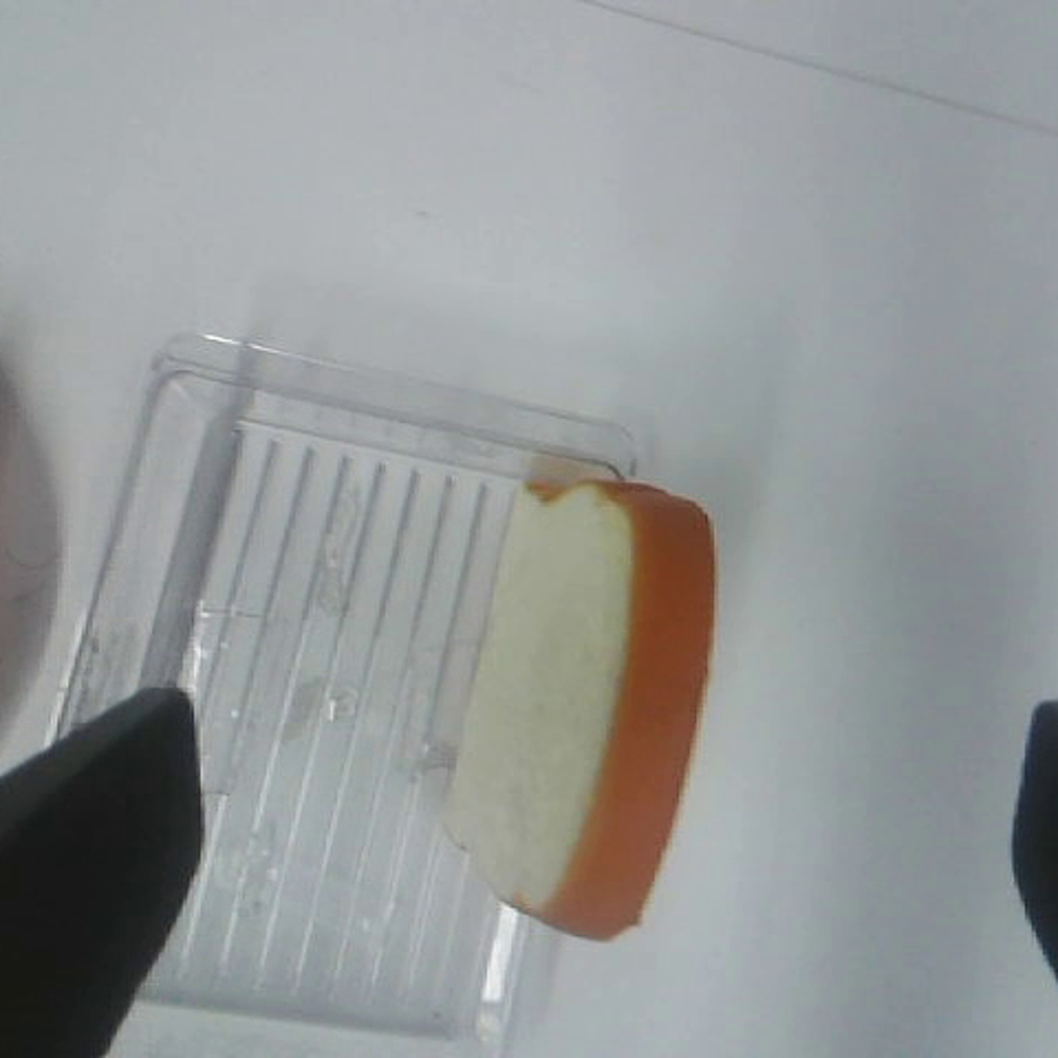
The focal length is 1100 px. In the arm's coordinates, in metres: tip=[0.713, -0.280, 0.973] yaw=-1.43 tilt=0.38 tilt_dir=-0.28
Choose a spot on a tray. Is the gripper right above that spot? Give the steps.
Tray: at (314, 516)
Where the gripper would land: (484, 577)
Gap right in the picture ≈ -0.053 m
Gap up in the picture ≈ 0.019 m
Picture right, in the arm's axes = (cos(yaw), sin(yaw)) = (cos(-1.43), sin(-1.43)) = (0.140, -0.990)
Picture up, in the arm's axes = (-sin(yaw), cos(yaw)) = (0.990, 0.140)
Move = gap right * picture right + gap up * picture up = -0.053 * (0.140, -0.990) + 0.019 * (0.990, 0.140) = (0.011, 0.055) m
New position = tip + move = (0.713, -0.280) + (0.011, 0.055) = (0.724, -0.225) m
Distance to move = sqrt(0.011^2 + 0.055^2) = 0.056 m
Lined up (within 0.02 m)? 0.056 >= 0.02, so no
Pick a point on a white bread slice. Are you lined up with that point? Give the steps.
White bread slice: at (591, 666)
Where the gripper would land: (484, 577)
Gap right in the picture ≈ 0.015 m
Gap up in the picture ≈ -0.008 m
Picture right, in the arm's axes = (cos(yaw), sin(yaw)) = (cos(-1.43), sin(-1.43)) = (0.140, -0.990)
Picture up, in the arm's axes = (-sin(yaw), cos(yaw)) = (0.990, 0.140)
Move = gap right * picture right + gap up * picture up = 0.015 * (0.140, -0.990) + (-0.008) * (0.990, 0.140) = (-0.006, -0.016) m
New position = tip + move = (0.713, -0.280) + (-0.006, -0.016) = (0.707, -0.296) m
Distance to move = sqrt((-0.006)^2 + (-0.016)^2) = 0.017 m
Lined up (within 0.02 m)? 0.017 < 0.02, so yes
